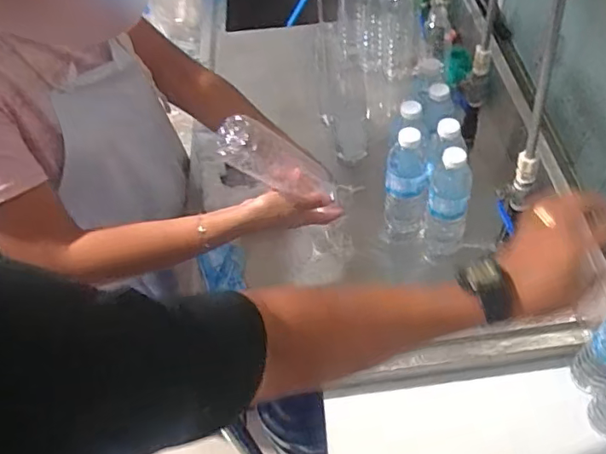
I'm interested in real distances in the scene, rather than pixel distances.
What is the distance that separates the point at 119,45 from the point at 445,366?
0.674 m

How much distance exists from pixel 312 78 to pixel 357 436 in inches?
27.13

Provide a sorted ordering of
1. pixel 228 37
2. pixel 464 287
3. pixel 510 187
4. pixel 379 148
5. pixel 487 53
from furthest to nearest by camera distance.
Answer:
pixel 228 37 → pixel 379 148 → pixel 487 53 → pixel 510 187 → pixel 464 287

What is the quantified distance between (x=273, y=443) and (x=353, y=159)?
784 millimetres

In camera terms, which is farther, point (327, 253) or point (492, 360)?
point (327, 253)

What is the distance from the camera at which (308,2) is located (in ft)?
5.003

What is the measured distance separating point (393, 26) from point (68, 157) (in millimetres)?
676

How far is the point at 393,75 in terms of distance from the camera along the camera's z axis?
1129 mm

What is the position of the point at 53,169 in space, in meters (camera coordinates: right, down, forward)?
(-0.323, -0.075, 0.728)

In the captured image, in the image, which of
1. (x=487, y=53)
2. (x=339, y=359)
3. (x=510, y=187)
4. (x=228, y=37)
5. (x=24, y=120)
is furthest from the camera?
(x=228, y=37)

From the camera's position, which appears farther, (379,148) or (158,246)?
(379,148)

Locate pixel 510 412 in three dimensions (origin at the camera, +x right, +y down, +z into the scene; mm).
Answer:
(300, 267, 744)

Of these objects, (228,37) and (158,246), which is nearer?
(158,246)

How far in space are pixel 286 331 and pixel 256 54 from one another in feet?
2.702

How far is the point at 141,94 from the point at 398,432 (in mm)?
627

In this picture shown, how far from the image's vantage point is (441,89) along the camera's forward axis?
30.94 inches

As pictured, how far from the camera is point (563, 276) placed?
51.7cm

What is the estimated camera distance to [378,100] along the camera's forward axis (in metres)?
1.164

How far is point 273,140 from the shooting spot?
2.210 feet

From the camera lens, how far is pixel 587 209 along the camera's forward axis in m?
0.524

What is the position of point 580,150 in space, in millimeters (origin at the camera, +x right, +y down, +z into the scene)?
(475, -131, 870)

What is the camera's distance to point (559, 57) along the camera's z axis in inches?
34.70

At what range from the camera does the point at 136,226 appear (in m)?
0.703
